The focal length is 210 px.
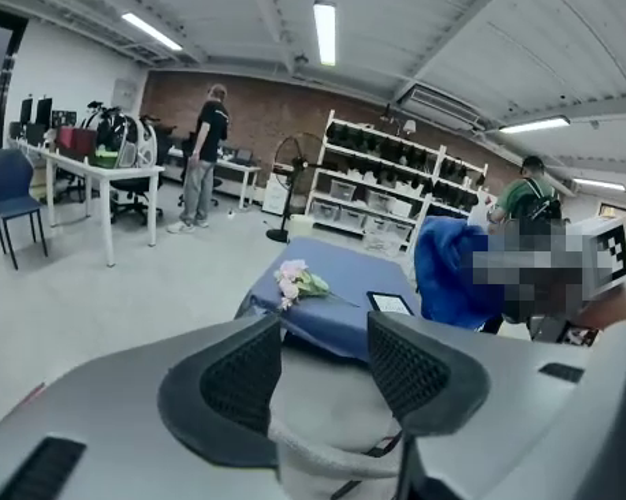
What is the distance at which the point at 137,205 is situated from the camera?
2.08 metres

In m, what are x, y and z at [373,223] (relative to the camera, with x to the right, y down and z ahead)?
(1.049, -0.445, 3.437)

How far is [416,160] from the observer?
2.97 m

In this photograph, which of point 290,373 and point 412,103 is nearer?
point 290,373

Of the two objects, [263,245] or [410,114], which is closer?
[263,245]

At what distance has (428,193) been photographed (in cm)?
314.9

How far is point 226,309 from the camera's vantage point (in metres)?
1.41

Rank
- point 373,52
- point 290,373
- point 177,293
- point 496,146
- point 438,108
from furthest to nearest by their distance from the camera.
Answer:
point 496,146, point 438,108, point 373,52, point 177,293, point 290,373

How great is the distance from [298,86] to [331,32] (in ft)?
6.70

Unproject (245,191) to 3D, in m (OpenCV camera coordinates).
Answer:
(-1.238, -1.025, 3.547)

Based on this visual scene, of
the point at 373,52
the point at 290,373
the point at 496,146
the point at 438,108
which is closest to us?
the point at 290,373

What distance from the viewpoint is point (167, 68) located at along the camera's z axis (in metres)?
2.95

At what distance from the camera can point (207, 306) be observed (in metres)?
1.38

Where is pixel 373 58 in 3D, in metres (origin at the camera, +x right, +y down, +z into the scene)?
(0.860, -2.747, 2.116)

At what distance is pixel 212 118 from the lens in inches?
70.00

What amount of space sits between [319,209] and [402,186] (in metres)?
1.48

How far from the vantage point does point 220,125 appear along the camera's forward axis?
6.290 ft

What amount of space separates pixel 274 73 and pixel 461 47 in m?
3.20

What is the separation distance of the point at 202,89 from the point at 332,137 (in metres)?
3.06

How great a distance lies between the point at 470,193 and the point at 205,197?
4.28 metres

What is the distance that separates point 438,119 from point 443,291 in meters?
4.38

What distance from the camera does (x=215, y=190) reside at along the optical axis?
4.02m

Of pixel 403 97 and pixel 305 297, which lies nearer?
pixel 305 297
